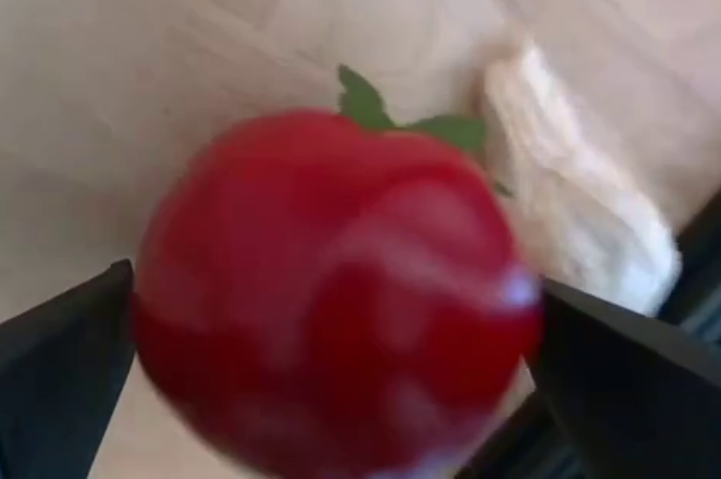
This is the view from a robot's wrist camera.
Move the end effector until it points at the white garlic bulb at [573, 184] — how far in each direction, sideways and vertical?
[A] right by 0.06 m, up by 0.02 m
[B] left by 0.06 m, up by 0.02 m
[A]
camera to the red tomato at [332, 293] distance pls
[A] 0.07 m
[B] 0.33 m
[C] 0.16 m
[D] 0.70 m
[A]
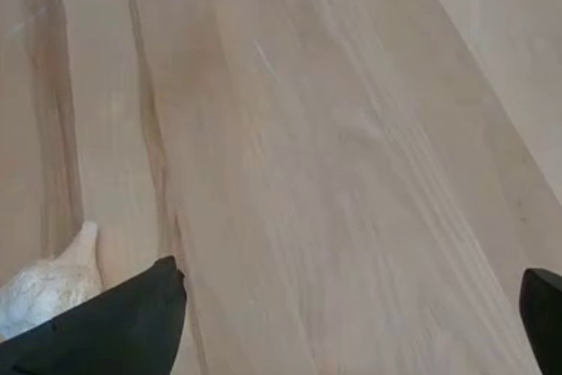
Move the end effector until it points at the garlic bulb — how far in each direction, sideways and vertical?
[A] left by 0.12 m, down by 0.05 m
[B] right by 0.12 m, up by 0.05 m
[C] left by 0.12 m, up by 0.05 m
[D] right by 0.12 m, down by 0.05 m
[A]
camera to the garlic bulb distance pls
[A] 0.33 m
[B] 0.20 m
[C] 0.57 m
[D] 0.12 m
[B]
